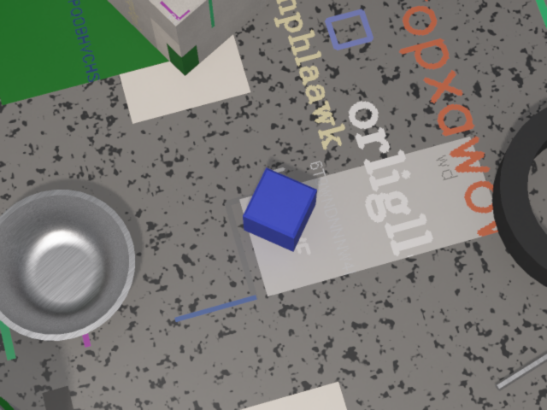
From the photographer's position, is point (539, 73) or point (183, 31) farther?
point (539, 73)

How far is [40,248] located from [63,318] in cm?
4.0

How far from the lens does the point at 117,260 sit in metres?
0.62

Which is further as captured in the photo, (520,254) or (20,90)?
(20,90)

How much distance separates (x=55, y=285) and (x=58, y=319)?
0.02 metres

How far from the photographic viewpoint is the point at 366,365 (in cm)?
61.3

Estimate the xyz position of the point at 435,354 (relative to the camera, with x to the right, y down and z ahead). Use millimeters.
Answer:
(82, 76, 615)

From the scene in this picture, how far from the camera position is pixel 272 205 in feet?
2.00

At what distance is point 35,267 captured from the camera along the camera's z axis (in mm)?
625

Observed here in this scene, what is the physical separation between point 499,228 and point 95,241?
210mm

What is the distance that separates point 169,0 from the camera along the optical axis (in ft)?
1.99

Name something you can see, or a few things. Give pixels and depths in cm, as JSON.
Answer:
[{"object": "cube", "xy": [279, 209], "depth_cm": 60.9}]

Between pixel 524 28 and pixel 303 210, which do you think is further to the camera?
pixel 524 28

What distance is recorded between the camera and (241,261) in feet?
2.07

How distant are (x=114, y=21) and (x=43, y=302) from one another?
0.16 m

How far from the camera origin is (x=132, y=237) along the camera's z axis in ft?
2.08

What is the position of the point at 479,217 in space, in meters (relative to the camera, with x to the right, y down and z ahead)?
(0.108, 0.007, 0.637)

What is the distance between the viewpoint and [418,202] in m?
0.64
